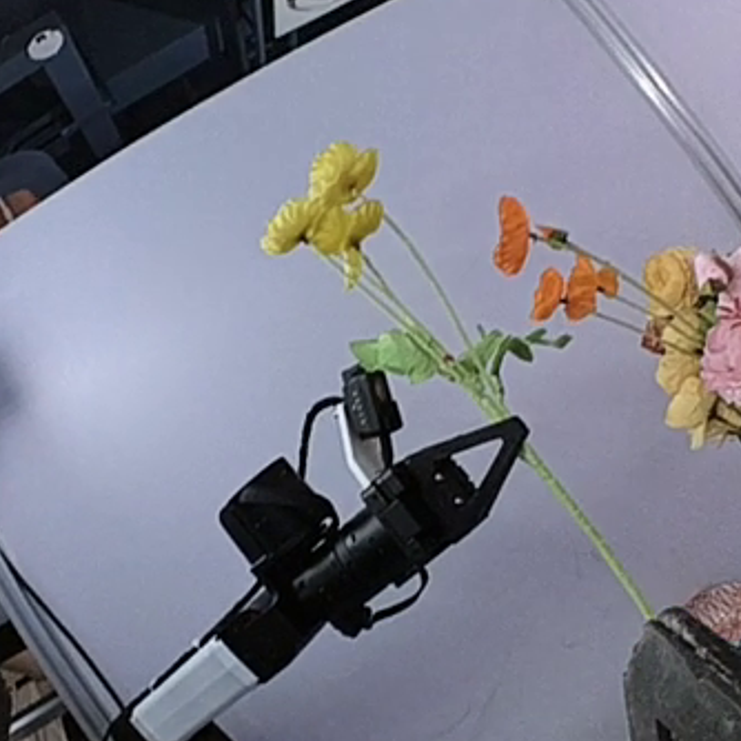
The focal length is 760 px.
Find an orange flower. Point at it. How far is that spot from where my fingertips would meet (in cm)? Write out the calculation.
Where the fingertips would meet: at (317, 669), depth ≈ 9.3 cm
Orange flower: at (513, 247), depth ≈ 57.6 cm
Forward = object depth - fingertip depth = 57.6 - 9.3 = 48.3 cm
Right of the fingertips ≈ 16.0 cm
Down from the fingertips ≈ -8.0 cm
Straight-line distance = √(forward² + right² + down²) = √(48.3² + 16.0² + (-8.0)²) = 51.5 cm
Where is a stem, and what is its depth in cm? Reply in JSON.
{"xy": [453, 309], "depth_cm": 87.1}
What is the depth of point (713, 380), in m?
0.505
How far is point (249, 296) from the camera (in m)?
0.878
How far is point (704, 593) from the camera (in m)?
0.795
